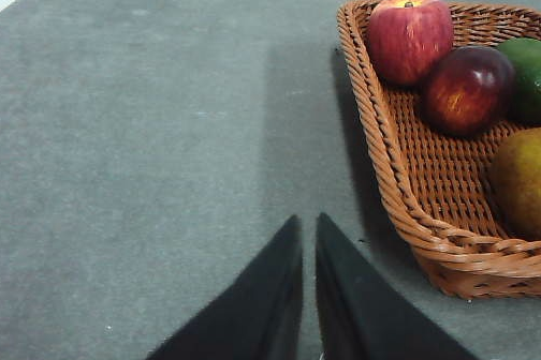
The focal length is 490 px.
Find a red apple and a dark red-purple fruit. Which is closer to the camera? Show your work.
Red apple: at (409, 40), depth: about 36.8 cm
Dark red-purple fruit: at (468, 89), depth: about 32.4 cm
Comparison: 32.4 < 36.8
Closer to the camera: dark red-purple fruit
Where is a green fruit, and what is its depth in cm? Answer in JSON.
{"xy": [538, 78], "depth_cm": 34.6}
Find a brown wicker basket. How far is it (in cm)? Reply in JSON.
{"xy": [382, 135], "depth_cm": 26.2}
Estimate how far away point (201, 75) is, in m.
0.42
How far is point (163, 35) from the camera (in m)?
0.48
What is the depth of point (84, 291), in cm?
23.4
